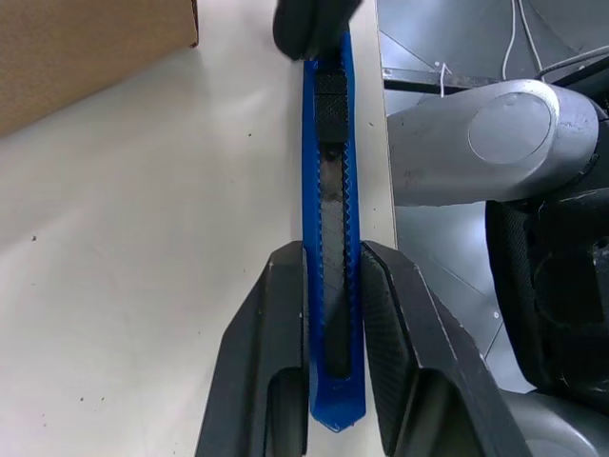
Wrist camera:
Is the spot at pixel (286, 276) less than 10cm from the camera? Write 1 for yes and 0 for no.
1
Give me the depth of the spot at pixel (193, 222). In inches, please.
I'd estimate 4.2in.
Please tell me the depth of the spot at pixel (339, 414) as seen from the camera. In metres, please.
Somewhere near 0.087m.
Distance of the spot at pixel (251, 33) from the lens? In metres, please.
The depth is 0.120m.
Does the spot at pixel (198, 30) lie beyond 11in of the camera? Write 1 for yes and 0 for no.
0
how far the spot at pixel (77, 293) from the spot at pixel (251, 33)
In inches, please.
3.7in or so.
